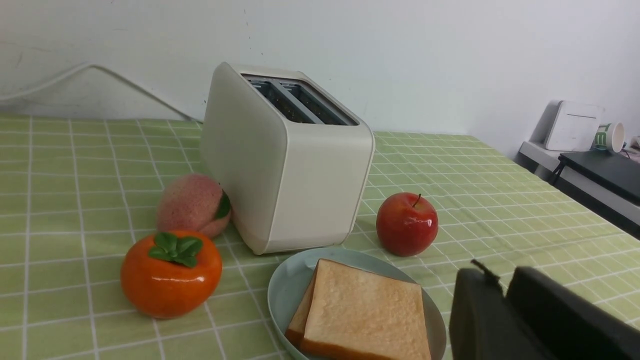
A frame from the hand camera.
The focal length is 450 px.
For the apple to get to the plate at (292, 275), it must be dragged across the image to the left.
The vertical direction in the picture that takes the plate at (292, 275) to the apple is up.
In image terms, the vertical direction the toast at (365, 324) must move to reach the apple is up.
